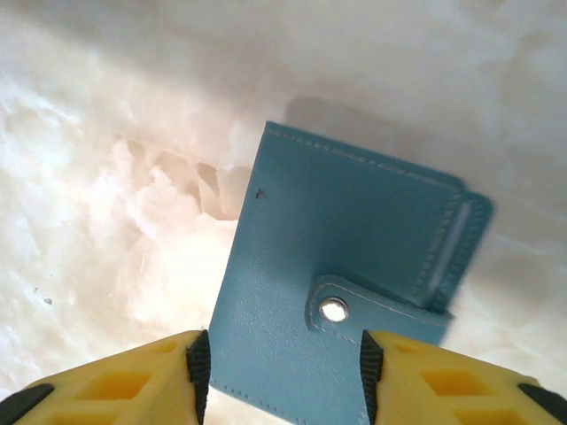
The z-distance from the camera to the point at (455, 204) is 4.3 inches.
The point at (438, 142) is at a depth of 4.7 inches.
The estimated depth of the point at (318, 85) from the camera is 5.0 inches.
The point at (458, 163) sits 4.6 inches from the camera.
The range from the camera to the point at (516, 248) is 4.6 inches.
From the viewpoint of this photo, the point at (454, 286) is 4.6 inches away.
